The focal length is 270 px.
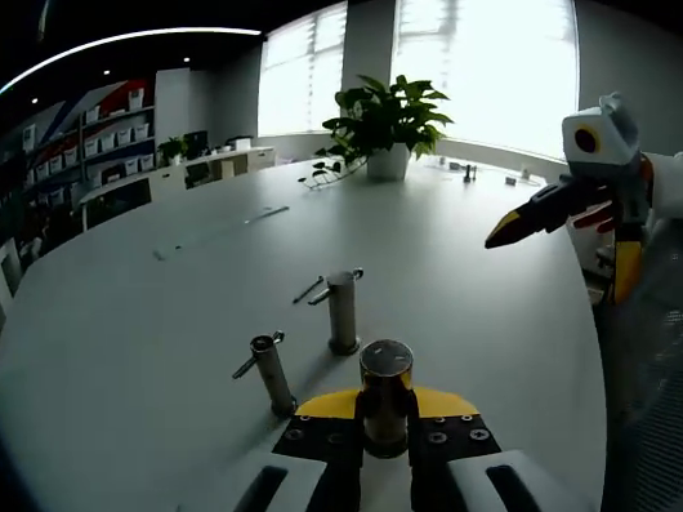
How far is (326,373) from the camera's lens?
190 millimetres

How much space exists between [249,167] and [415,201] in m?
2.94

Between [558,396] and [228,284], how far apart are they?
1.154 feet

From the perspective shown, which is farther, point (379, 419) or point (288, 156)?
point (288, 156)

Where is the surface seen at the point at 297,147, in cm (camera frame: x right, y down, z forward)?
(-64.8, -149.6, 356.0)

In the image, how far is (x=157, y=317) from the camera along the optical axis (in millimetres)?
247

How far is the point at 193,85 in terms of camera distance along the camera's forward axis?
4175 millimetres

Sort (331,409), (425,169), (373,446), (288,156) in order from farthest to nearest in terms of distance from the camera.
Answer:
1. (288,156)
2. (425,169)
3. (373,446)
4. (331,409)

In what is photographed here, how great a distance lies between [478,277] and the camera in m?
0.30

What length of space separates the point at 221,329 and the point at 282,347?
0.228 feet

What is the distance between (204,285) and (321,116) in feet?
11.05

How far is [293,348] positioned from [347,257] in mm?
172

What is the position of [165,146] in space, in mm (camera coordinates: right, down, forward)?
(-2165, -1323, 2606)

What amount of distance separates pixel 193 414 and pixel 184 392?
0.02 metres

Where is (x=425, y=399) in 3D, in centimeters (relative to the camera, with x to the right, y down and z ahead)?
(3.0, 5.4, 8.9)

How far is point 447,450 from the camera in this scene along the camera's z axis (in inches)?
2.29

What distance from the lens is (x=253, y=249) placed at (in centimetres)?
39.3

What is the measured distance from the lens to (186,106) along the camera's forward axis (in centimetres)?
421.5

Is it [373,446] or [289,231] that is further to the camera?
[289,231]

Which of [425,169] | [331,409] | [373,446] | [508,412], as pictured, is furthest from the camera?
[425,169]

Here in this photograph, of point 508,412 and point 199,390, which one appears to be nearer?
point 508,412

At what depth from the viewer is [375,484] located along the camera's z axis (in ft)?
0.36

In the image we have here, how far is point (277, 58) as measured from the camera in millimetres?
3279
